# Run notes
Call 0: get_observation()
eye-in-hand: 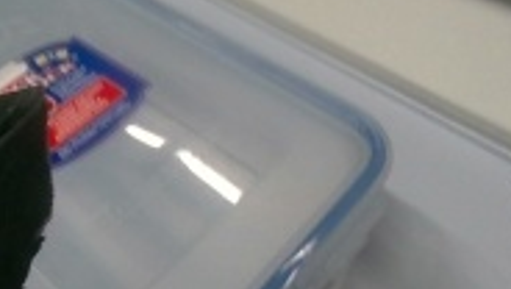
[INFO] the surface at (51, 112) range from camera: 7.6 inches
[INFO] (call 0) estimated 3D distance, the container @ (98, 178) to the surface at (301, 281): 2.6 inches
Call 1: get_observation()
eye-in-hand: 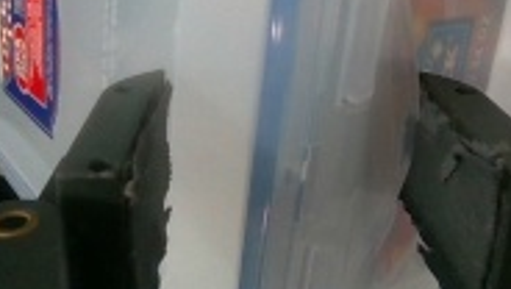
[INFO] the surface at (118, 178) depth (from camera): 2.8 inches
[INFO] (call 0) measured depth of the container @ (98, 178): 7.0 inches
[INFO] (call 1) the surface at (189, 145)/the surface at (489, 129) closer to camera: the surface at (489, 129)
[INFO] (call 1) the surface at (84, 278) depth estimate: 2.9 inches
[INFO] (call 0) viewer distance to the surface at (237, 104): 7.7 inches
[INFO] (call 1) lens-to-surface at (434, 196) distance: 3.7 inches
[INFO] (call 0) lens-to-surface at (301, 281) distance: 6.4 inches
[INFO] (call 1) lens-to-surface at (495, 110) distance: 3.5 inches
